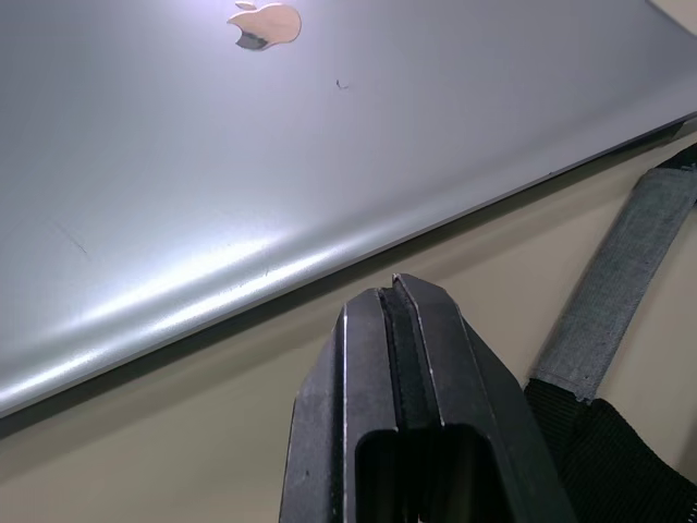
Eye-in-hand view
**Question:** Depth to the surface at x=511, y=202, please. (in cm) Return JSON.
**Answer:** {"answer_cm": 15.2}

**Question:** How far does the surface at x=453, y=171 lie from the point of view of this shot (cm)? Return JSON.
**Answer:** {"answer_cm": 14.2}

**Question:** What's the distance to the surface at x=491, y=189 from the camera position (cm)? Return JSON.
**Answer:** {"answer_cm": 14.0}

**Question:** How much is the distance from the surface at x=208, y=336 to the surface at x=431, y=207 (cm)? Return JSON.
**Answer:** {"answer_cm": 7.9}

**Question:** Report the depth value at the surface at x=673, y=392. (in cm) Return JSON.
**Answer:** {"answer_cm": 12.2}

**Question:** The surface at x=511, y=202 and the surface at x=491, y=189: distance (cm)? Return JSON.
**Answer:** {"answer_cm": 1.7}

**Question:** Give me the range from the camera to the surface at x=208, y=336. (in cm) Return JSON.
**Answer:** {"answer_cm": 12.8}

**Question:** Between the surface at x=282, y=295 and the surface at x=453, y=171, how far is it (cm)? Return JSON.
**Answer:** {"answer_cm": 6.9}

